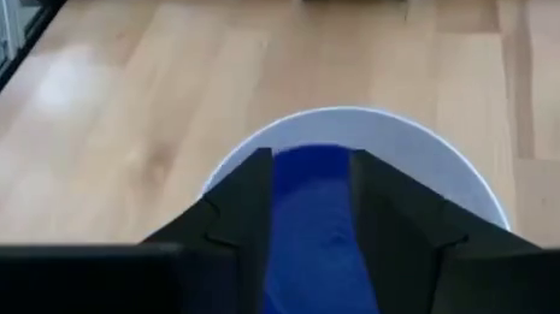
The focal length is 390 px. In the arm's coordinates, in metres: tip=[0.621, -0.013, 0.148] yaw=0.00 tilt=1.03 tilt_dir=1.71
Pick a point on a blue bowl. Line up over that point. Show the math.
Blue bowl: at (308, 217)
Spot straight below the gripper: (354, 287)
Offset right in the image ≈ -0.020 m
Offset up in the image ≈ 0.031 m
Image right, in the arm's axes = (cos(yaw), sin(yaw)) = (cos(0.00), sin(0.00)) = (1.000, 0.000)
Image up, in the arm's axes = (-sin(yaw), cos(yaw)) = (0.000, 1.000)
Move = offset right × image right + offset up × image up = -0.020 × (1.000, 0.000) + 0.031 × (0.000, 1.000) = (-0.020, 0.031) m
New position = tip + move = (0.621, -0.013) + (-0.020, 0.031) = (0.601, 0.018) m
Distance to move = √((-0.020)² + 0.031²) = 0.037 m
Lined up already (within 0.02 m)? 0.037 ≥ 0.02, so no
